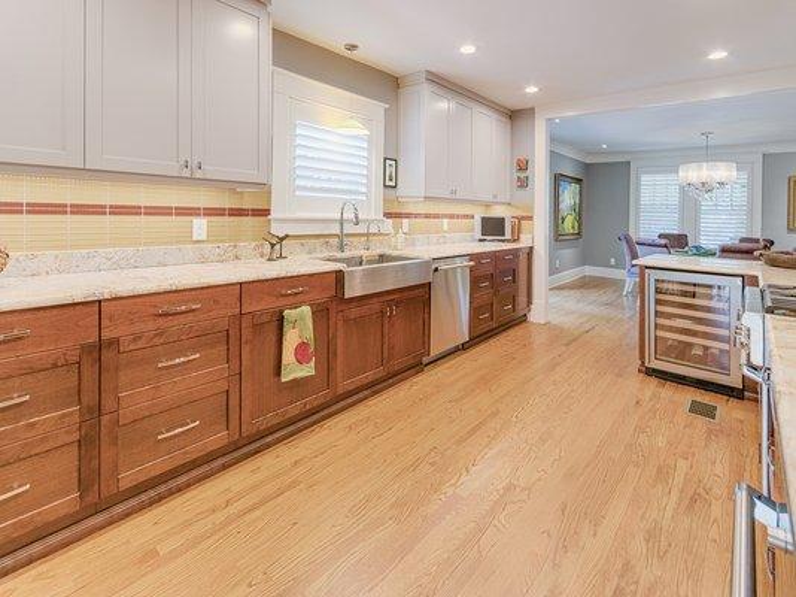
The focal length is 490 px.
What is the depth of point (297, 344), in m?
2.582
